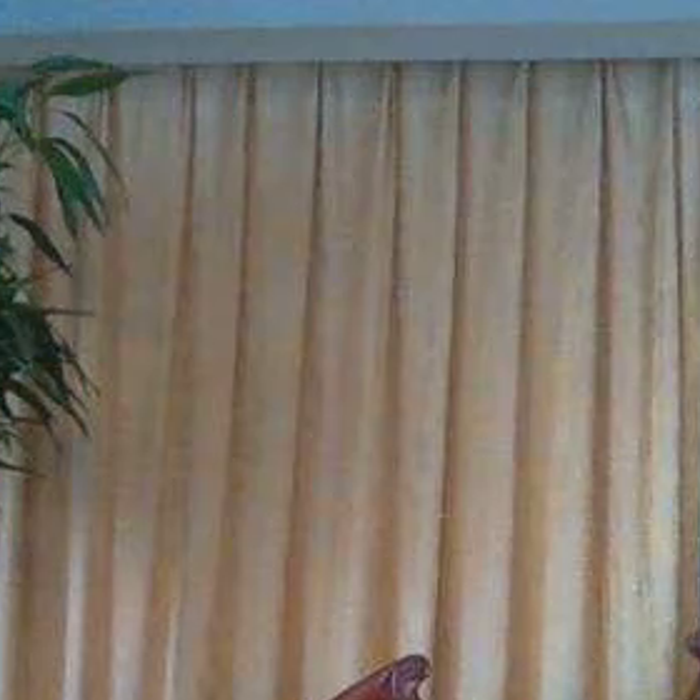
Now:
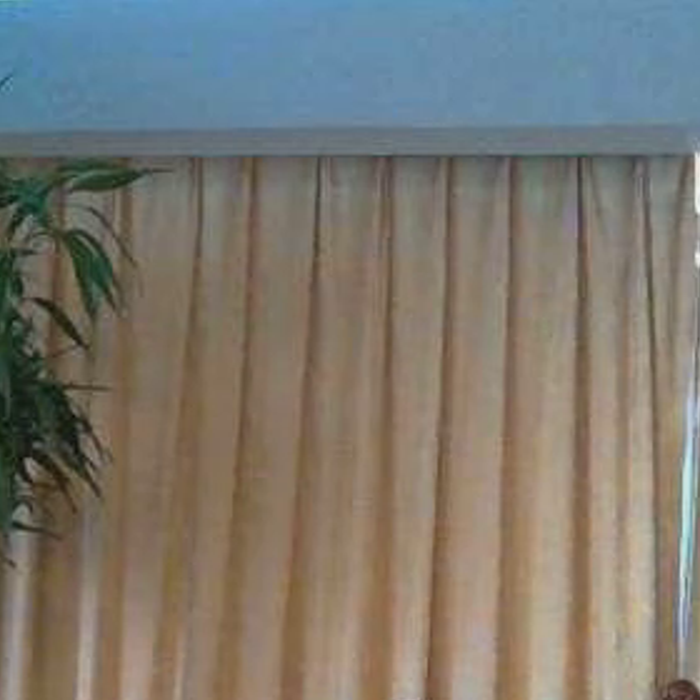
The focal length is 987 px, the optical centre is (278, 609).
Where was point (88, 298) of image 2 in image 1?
[71, 216]
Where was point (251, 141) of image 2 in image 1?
[247, 44]
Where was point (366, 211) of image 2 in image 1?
[372, 122]
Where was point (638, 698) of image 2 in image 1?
[661, 648]
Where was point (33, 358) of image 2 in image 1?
[10, 281]
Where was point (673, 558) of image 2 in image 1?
[699, 499]
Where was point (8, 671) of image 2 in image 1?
out of view
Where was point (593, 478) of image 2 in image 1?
[614, 413]
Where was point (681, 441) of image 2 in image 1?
out of view
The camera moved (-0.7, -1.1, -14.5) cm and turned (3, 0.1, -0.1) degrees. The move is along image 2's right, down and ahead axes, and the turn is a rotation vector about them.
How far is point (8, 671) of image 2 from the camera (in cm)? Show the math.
In image 1: out of view, so can't triangulate
Estimated depth ≈ 266.1 cm
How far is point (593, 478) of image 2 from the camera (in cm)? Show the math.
In image 1: (614, 413)
Lens distortion: small
Without the rotation = (614, 413) rotated by (-3, -0.1, 0.1) degrees = (609, 467)
Disparity in x = 609 - 593 = 16 px
Pixels from centre = 609 - 278 = 331 px
Depth = (focal length * move right - pixels from centre * move ahead) / disparity = (987 * (-0.7) - 331 * (-14.5)) / 16 = (-690.9 - (-4799.5)) / 16 = 4108.6 / 16 = 256.8 cm
